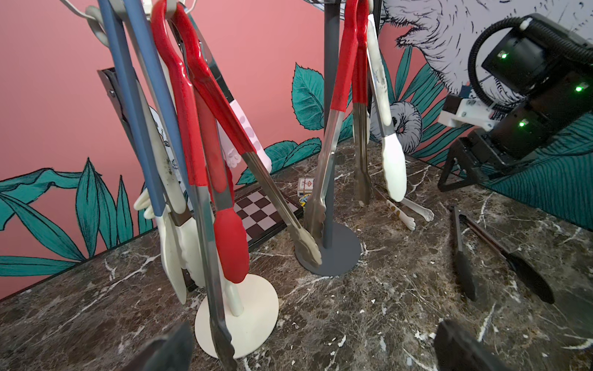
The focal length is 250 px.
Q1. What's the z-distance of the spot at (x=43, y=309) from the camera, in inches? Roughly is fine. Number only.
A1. 18

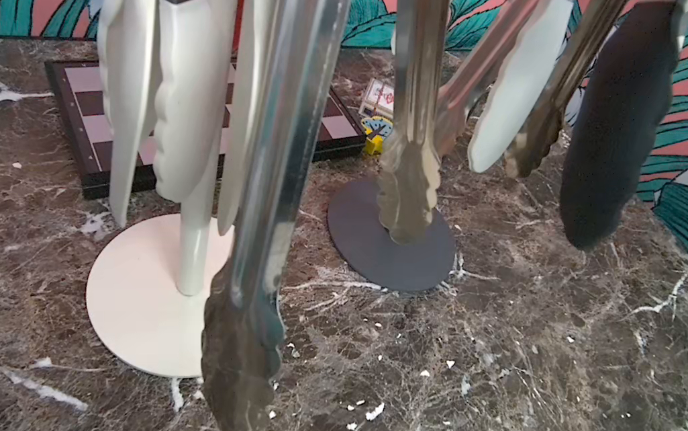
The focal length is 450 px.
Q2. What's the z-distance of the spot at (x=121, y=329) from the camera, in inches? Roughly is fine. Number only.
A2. 13

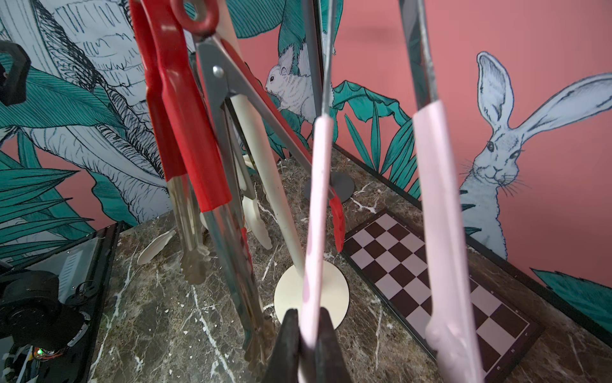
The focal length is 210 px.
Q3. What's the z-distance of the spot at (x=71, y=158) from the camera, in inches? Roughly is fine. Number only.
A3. 21

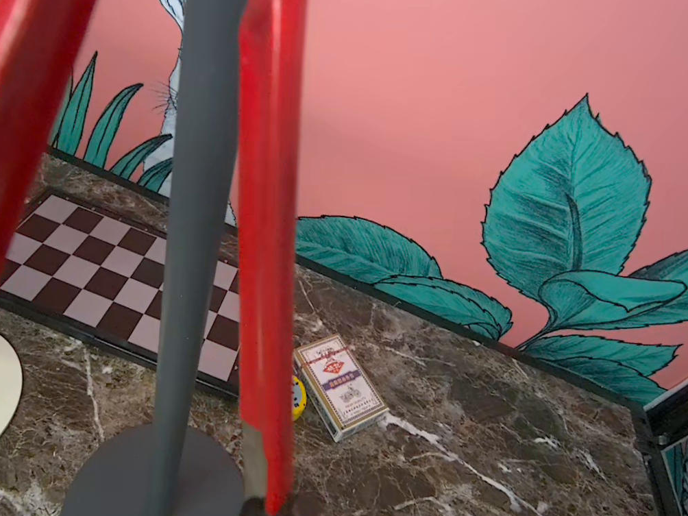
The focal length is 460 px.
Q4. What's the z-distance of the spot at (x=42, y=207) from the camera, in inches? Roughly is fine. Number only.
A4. 18

